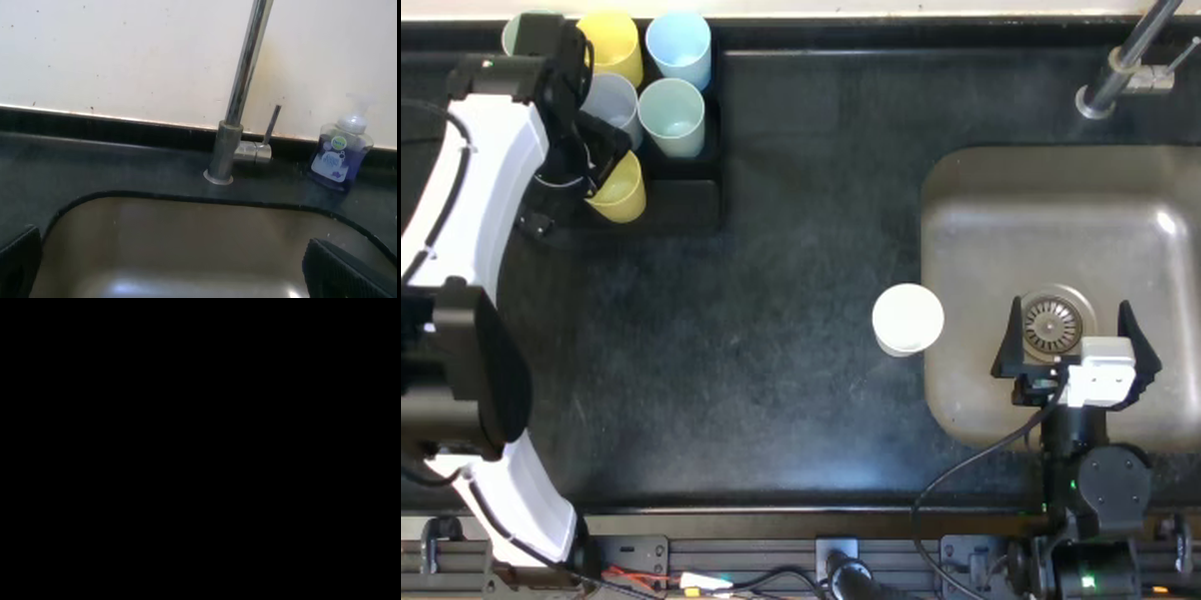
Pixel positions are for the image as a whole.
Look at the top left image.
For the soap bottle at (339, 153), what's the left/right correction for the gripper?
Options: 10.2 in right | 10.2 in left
10.2 in right

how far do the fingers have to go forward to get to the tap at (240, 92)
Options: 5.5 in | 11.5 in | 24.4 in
11.5 in

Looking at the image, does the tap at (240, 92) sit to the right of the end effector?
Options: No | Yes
Yes

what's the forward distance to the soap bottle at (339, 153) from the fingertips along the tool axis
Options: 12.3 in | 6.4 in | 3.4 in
12.3 in

